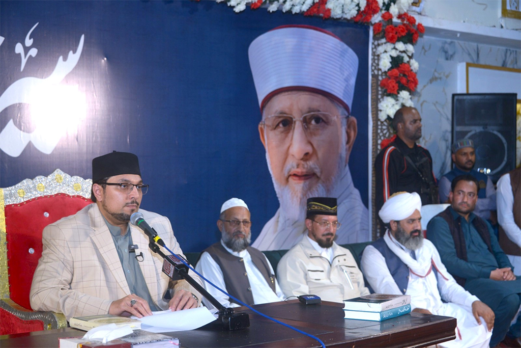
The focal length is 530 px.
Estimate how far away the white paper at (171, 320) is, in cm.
201.2
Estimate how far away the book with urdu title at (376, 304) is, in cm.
226.0
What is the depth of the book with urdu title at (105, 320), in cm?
186.2
